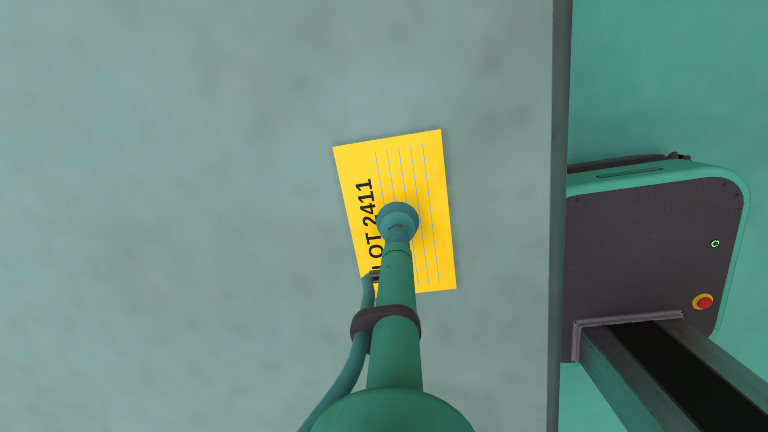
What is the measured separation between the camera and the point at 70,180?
0.771ft

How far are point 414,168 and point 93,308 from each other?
12.41 inches

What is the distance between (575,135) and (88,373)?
3.692 feet

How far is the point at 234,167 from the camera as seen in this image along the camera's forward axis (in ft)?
0.738

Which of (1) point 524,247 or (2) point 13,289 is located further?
(2) point 13,289

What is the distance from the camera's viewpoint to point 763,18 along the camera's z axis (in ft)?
2.573

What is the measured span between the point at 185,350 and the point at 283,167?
8.25 inches

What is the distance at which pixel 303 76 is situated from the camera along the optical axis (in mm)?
202

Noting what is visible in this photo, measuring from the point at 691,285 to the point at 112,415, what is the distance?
1151mm

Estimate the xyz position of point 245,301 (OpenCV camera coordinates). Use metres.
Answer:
(-0.121, 0.075, 0.266)

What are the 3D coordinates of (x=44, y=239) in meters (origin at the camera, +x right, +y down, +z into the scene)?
(-0.284, 0.020, 0.254)

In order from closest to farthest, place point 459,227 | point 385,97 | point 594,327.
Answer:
point 385,97 < point 459,227 < point 594,327

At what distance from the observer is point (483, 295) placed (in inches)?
9.91

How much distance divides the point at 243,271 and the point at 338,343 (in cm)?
10.5

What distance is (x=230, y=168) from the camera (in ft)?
0.740

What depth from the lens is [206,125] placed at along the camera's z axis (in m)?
0.216

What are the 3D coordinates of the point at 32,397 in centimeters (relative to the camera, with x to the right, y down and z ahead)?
(-37.1, 19.2, 32.1)

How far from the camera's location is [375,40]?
0.631 ft

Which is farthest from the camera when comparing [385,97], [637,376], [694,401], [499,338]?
[637,376]

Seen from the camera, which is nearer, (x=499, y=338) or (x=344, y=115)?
(x=344, y=115)

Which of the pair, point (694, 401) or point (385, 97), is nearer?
point (385, 97)

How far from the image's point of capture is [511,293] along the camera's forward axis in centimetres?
25.0

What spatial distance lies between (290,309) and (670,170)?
2.834 ft
